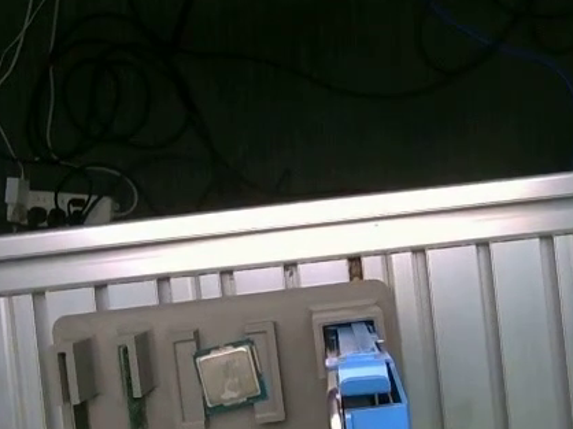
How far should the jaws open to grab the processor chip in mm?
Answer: 35mm
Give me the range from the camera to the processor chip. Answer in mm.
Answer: 316mm
